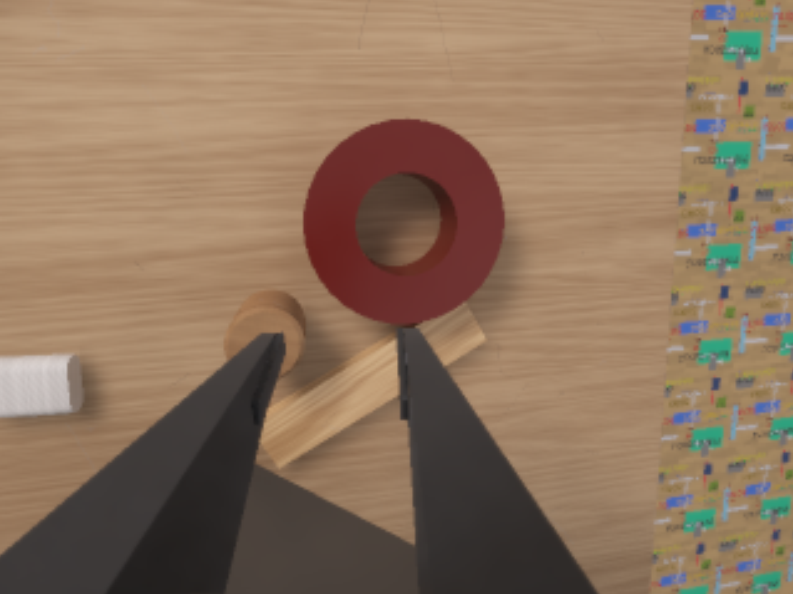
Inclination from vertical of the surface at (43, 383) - 89 degrees
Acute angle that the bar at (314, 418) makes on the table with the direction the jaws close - 28 degrees
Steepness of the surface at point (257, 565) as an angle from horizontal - 90 degrees
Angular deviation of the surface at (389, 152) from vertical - 90 degrees
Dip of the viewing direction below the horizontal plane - 73 degrees
